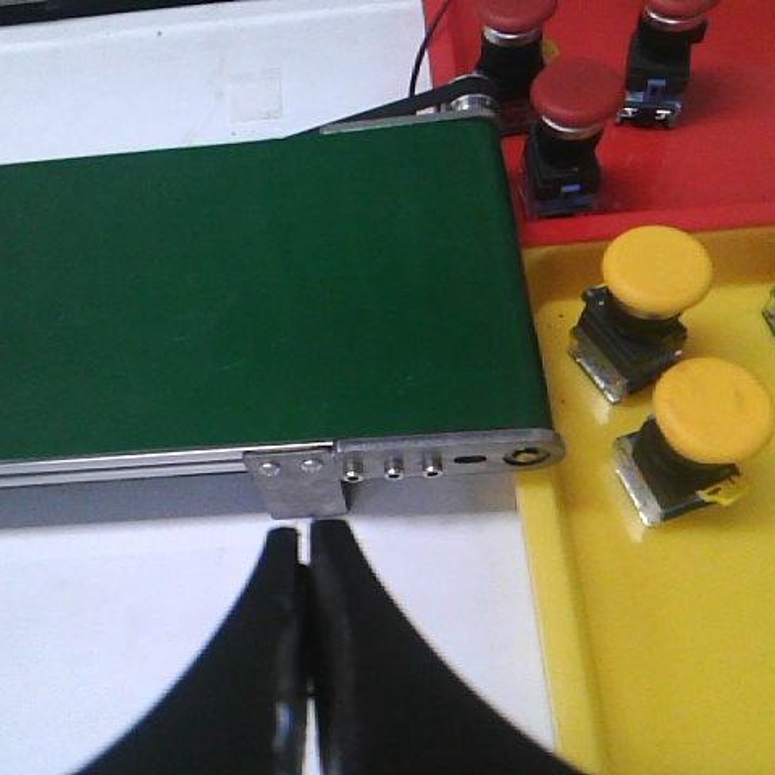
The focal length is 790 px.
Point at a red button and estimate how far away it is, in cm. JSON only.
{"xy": [577, 92], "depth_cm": 33.6}
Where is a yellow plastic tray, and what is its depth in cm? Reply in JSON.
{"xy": [682, 625], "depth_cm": 30.6}
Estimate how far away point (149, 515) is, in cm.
35.7
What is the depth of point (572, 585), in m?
0.296
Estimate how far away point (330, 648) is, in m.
0.081
